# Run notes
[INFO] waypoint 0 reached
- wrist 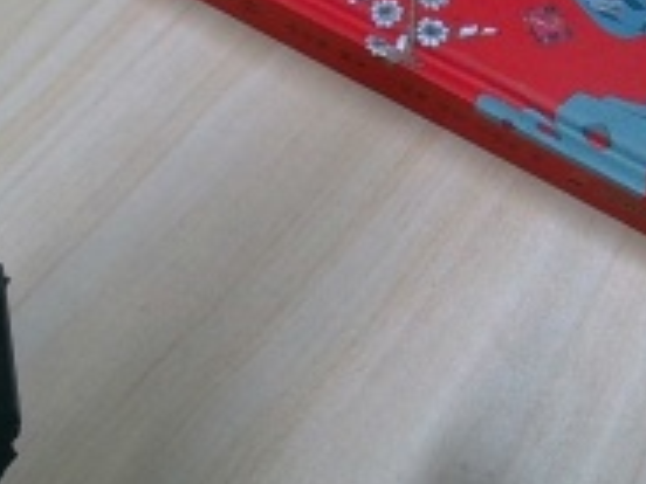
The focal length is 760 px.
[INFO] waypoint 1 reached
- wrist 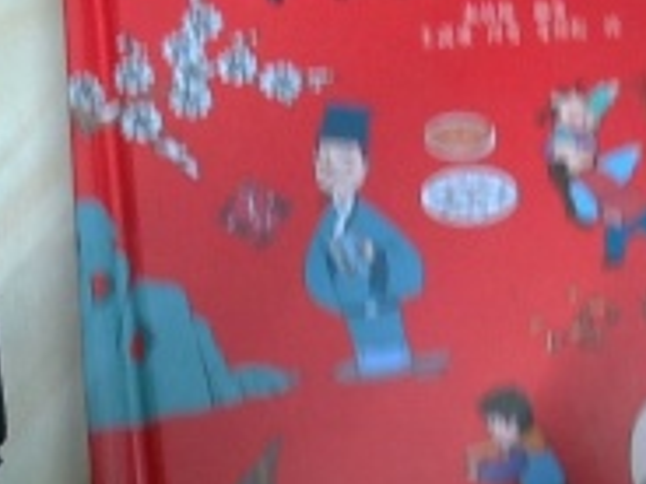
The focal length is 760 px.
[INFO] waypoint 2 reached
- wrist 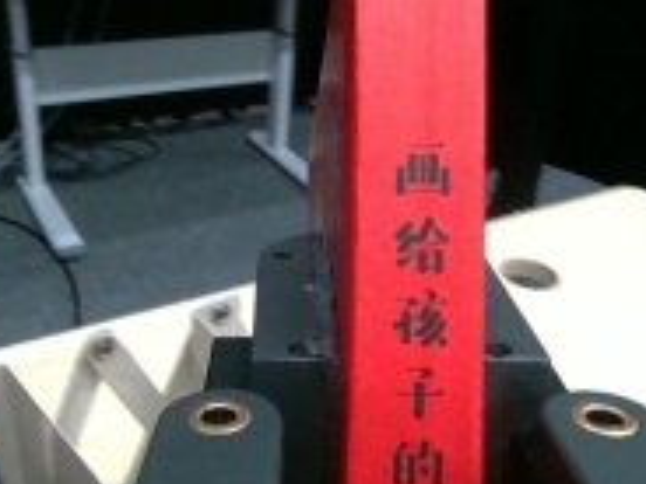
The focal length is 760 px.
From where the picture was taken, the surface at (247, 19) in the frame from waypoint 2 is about 2399 mm away.
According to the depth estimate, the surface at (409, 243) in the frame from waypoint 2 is 66 mm from the camera.
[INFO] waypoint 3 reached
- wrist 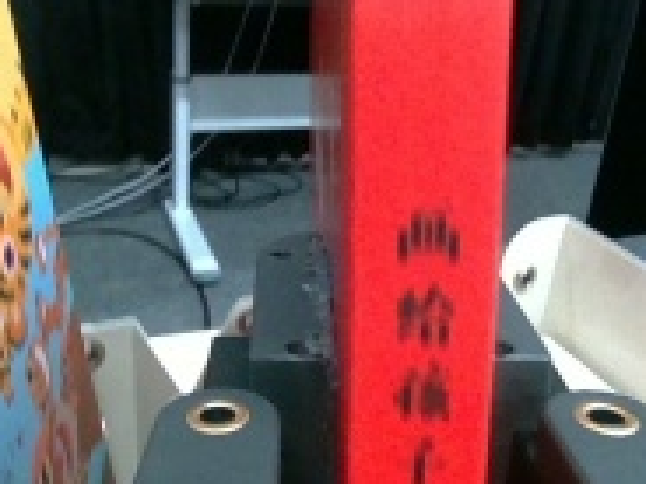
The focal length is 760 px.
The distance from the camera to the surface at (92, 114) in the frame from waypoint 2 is 2481 mm.
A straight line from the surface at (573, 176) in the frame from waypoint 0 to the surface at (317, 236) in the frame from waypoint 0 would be 53 mm long.
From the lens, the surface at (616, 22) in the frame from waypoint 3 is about 2725 mm away.
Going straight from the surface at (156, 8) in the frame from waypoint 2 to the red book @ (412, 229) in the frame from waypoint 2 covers 2307 mm.
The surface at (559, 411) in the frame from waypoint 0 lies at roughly 136 mm from the camera.
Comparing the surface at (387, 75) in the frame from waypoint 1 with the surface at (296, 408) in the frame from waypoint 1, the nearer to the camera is the surface at (296, 408) in the frame from waypoint 1.
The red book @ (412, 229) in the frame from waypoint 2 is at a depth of 66 mm.
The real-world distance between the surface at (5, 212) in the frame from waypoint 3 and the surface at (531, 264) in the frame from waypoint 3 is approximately 181 mm.
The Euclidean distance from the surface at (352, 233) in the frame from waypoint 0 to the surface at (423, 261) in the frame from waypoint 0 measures 14 mm.
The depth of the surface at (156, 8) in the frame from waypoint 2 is 2214 mm.
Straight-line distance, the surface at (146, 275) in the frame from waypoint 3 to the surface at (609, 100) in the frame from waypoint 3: 1914 mm.
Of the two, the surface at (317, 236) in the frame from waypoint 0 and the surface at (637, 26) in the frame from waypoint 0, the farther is the surface at (637, 26) in the frame from waypoint 0.
